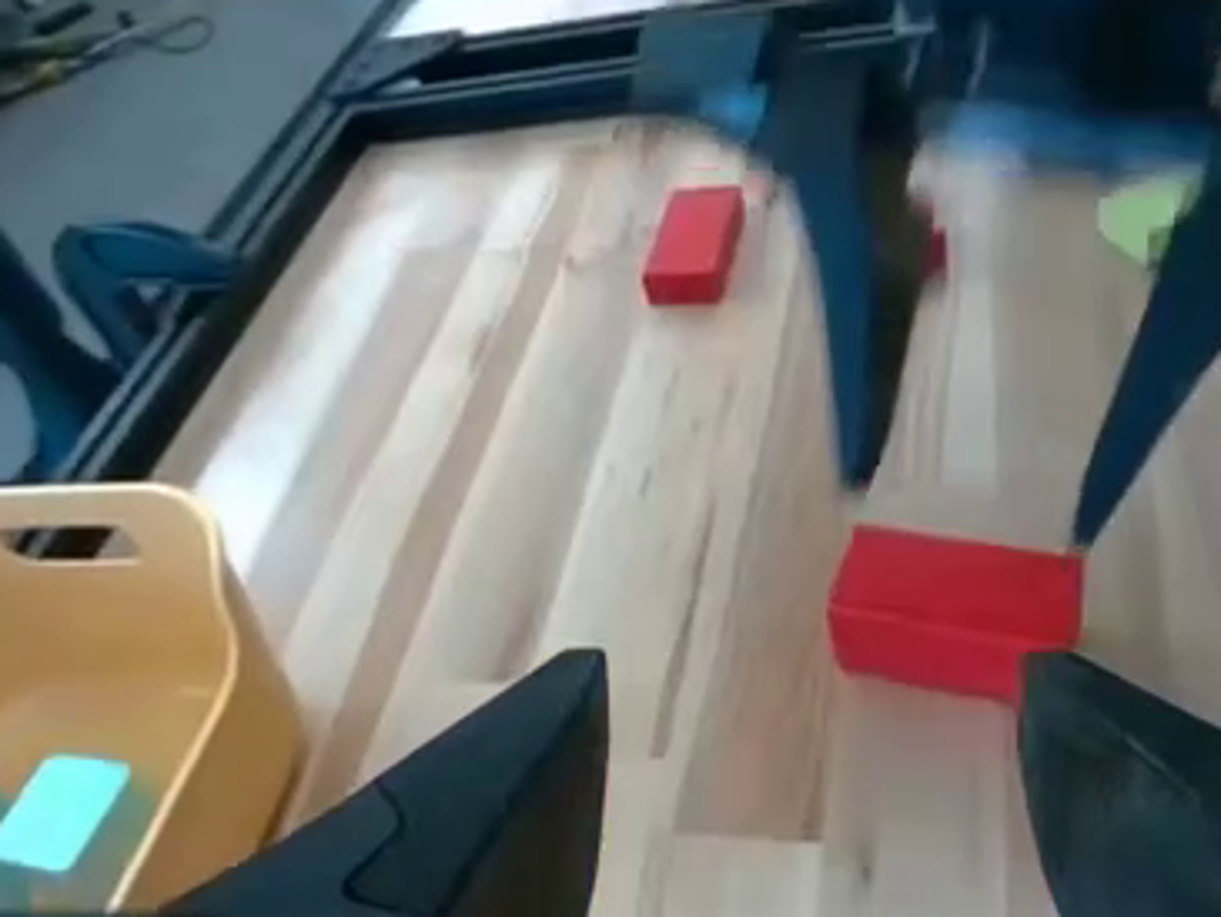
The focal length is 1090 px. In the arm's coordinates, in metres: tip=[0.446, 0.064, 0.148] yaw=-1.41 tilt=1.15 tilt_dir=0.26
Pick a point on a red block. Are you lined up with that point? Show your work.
Red block: at (945, 604)
Going straight down, the gripper lands: below the image
Offset right in the image ≈ 0.017 m
Offset up in the image ≈ 0.112 m
Image right, in the arm's axes = (cos(yaw), sin(yaw)) = (cos(-1.41), sin(-1.41)) = (0.160, -0.987)
Image up, in the arm's axes = (-sin(yaw), cos(yaw)) = (0.987, 0.160)
Move = offset right × image right + offset up × image up = 0.017 × (0.160, -0.987) + 0.112 × (0.987, 0.160) = (0.113, 0.001) m
New position = tip + move = (0.446, 0.064) + (0.113, 0.001) = (0.559, 0.065) m
Length of the move = √(0.113² + 0.001²) = 0.113 m
Lined up (within 0.02 m)? 0.113 ≥ 0.02, so no
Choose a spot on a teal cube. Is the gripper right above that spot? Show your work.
Teal cube: at (68, 835)
Going straight down, the gripper lands: below the image
Offset right in the image ≈ -0.206 m
Offset up in the image ≈ 0.070 m
Image right, in the arm's axes = (cos(yaw), sin(yaw)) = (cos(-1.41), sin(-1.41)) = (0.160, -0.987)
Image up, in the arm's axes = (-sin(yaw), cos(yaw)) = (0.987, 0.160)
Move = offset right × image right + offset up × image up = -0.206 × (0.160, -0.987) + 0.070 × (0.987, 0.160) = (0.036, 0.215) m
New position = tip + move = (0.446, 0.064) + (0.036, 0.215) = (0.482, 0.279) m
Length of the move = √(0.036² + 0.215²) = 0.218 m
Lined up (within 0.02 m)? 0.218 ≥ 0.02, so no
